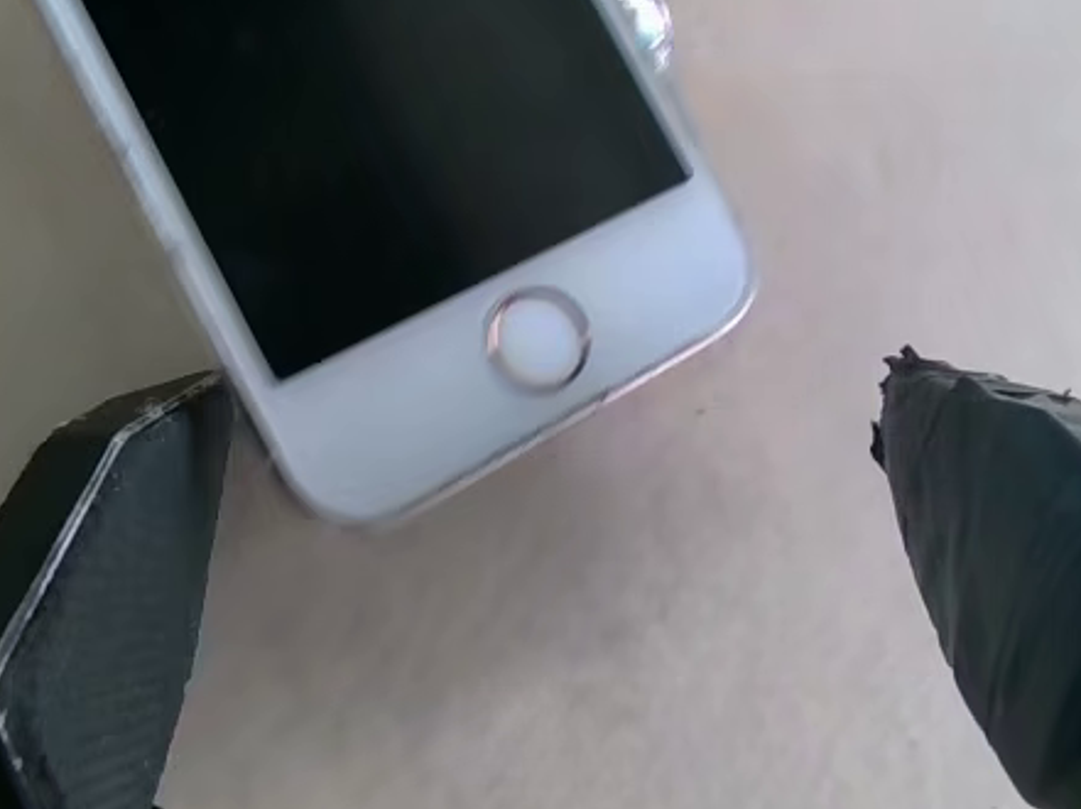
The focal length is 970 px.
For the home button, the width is 11 millimeters.
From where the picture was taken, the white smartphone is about 99 millimeters away.
